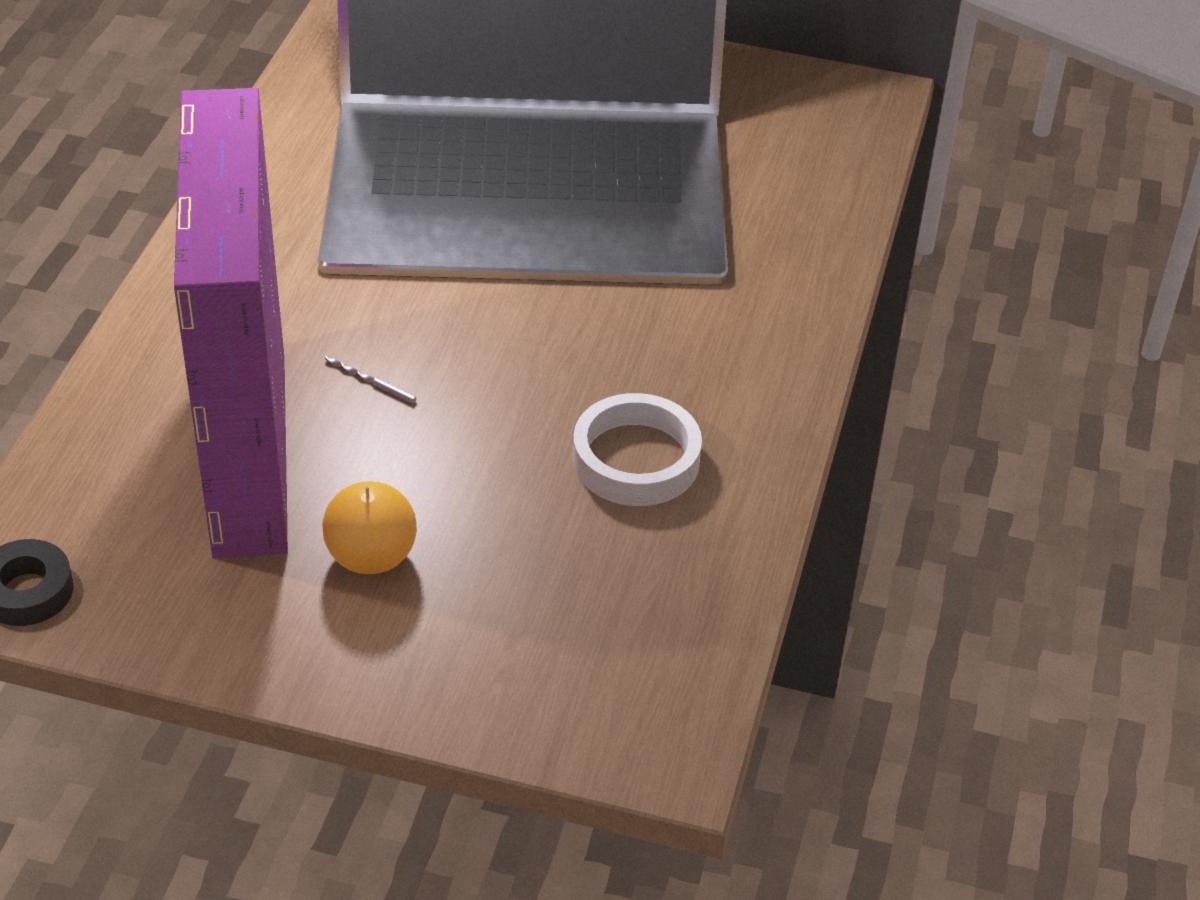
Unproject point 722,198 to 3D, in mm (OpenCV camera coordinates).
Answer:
(105, -215, 1821)

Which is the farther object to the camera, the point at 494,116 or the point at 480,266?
the point at 494,116

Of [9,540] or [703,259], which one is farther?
[703,259]

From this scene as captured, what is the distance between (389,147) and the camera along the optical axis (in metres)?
1.85

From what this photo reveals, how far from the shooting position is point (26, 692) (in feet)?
8.49

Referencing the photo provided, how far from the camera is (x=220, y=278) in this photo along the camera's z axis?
1350mm

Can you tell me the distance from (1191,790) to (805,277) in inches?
43.05

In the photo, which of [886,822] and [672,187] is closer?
[672,187]

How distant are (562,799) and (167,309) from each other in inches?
22.35

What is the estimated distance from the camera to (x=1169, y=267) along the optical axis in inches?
116.86

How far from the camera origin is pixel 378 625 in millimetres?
1488

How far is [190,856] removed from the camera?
95.74 inches

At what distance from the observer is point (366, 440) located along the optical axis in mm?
1616

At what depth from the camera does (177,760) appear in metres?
2.52

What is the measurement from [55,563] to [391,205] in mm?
465

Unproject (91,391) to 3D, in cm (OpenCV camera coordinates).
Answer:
(-39.3, -4.5, 164.3)

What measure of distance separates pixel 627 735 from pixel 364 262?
1.684 ft
